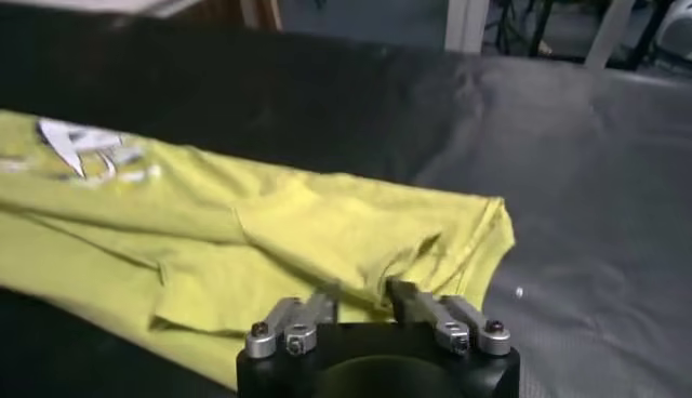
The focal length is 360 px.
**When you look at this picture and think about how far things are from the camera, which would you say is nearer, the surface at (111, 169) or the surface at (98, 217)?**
surface at (98, 217)

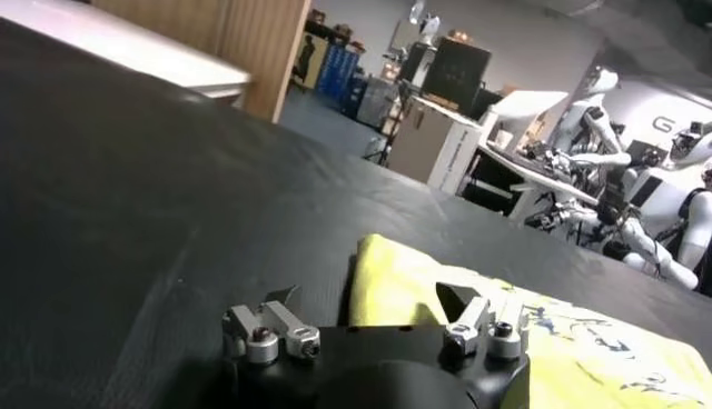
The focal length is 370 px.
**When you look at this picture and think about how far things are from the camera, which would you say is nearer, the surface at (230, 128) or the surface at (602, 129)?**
surface at (230, 128)

